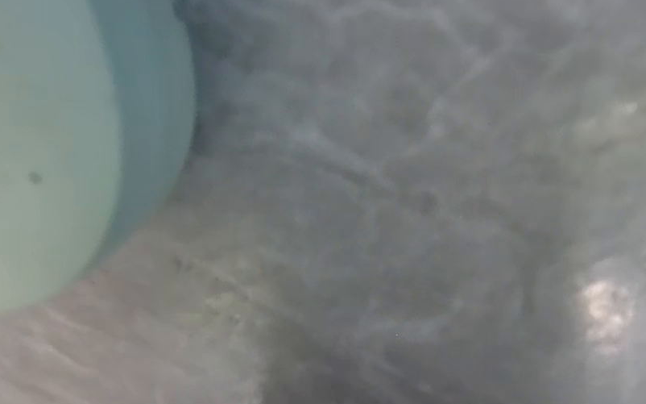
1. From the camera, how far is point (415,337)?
7.5 cm
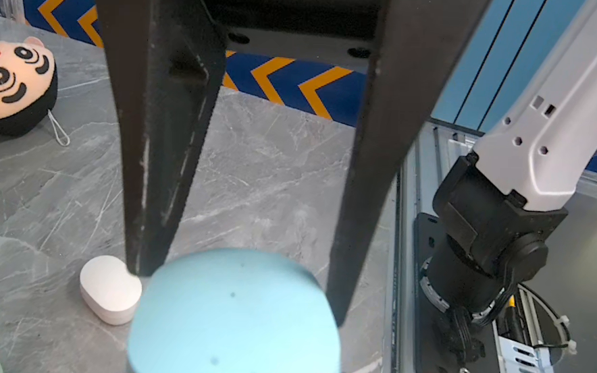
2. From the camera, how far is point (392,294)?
48.4 cm
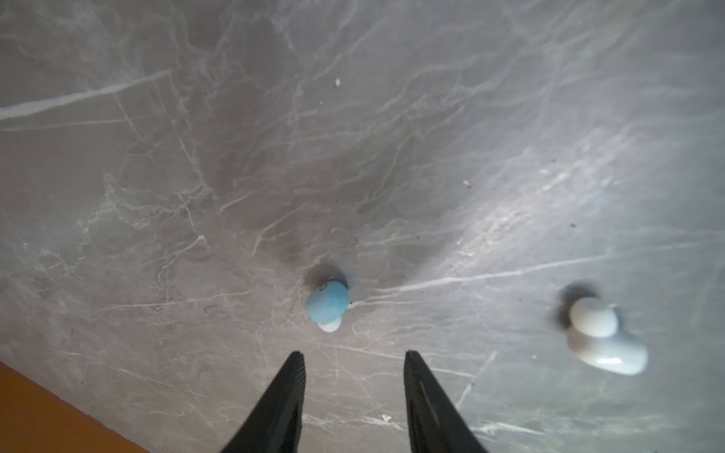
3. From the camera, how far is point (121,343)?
21.4 cm
